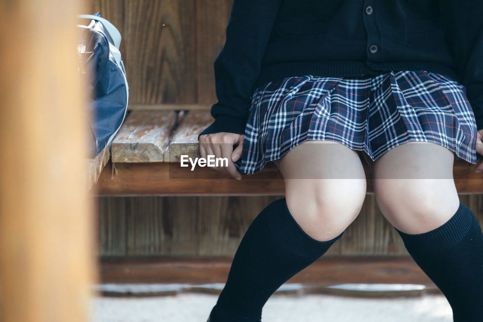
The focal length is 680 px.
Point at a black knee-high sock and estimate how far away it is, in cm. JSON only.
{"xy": [266, 263], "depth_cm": 101.7}
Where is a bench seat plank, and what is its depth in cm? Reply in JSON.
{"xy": [143, 137], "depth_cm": 120.6}
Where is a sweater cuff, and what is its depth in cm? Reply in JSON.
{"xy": [225, 125], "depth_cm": 114.6}
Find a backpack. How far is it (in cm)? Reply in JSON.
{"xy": [103, 80], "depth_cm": 107.1}
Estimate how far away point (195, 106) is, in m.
1.492
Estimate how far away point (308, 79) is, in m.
1.133
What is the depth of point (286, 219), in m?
1.017
